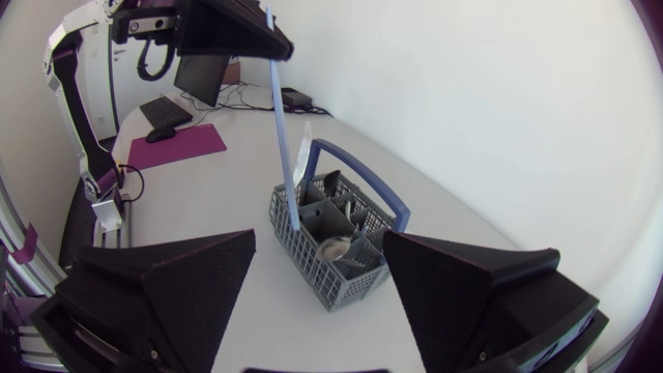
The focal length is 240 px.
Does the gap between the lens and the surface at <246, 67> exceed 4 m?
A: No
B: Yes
A

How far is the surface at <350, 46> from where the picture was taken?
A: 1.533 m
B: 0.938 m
B

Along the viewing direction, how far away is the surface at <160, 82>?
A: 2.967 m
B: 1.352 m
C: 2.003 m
C

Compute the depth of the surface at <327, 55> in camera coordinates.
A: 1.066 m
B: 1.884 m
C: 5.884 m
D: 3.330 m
A

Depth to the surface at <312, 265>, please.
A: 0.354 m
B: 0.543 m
A

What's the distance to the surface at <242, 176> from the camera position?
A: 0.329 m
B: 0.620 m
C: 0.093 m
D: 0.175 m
B

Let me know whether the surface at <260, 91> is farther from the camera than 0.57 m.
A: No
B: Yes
B

